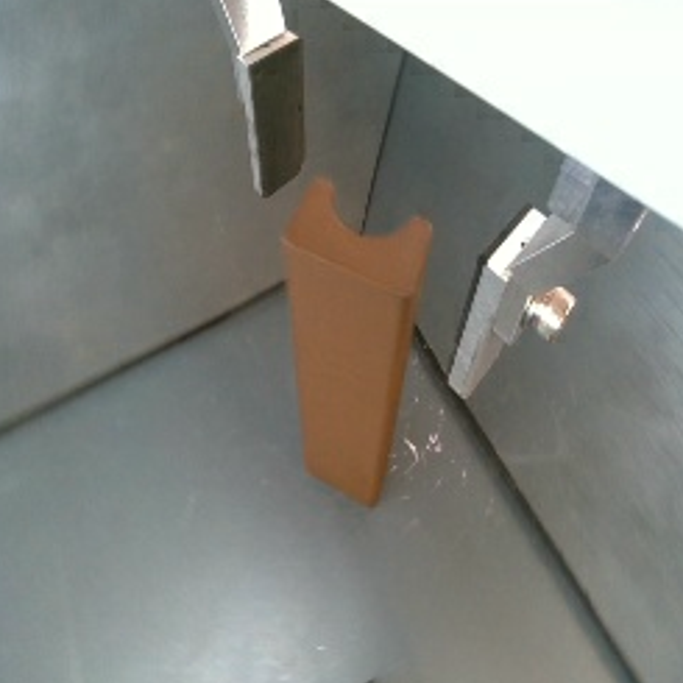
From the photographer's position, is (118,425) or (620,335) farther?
(118,425)

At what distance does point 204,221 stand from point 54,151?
94 mm

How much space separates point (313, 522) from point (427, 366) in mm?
115

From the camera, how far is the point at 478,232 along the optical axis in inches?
11.44

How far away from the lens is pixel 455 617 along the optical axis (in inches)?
9.36

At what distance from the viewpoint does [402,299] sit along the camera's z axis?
143 millimetres

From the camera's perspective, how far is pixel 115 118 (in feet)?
0.906

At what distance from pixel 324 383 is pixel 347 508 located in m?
0.091

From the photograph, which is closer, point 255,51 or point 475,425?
point 255,51

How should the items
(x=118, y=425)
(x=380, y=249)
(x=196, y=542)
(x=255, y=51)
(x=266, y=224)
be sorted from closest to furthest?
(x=255, y=51)
(x=380, y=249)
(x=196, y=542)
(x=118, y=425)
(x=266, y=224)

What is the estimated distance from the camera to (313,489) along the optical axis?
0.881 feet

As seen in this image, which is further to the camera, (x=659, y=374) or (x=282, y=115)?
(x=659, y=374)

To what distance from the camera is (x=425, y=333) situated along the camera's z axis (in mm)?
307

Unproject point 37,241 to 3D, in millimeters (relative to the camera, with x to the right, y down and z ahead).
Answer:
(-190, -47, 268)

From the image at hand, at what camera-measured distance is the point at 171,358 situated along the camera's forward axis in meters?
0.308

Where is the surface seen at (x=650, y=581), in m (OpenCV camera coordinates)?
(0.155, 0.090, 0.219)

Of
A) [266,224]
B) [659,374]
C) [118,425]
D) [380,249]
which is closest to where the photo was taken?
[380,249]

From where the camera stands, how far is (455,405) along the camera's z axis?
0.297 meters

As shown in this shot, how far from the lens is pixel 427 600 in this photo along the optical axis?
0.792 feet

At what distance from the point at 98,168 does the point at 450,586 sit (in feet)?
0.945

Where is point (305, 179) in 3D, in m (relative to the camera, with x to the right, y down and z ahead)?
(-0.027, -0.091, 0.327)

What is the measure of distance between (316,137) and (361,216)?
0.186ft

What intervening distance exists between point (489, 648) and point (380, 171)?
0.838ft
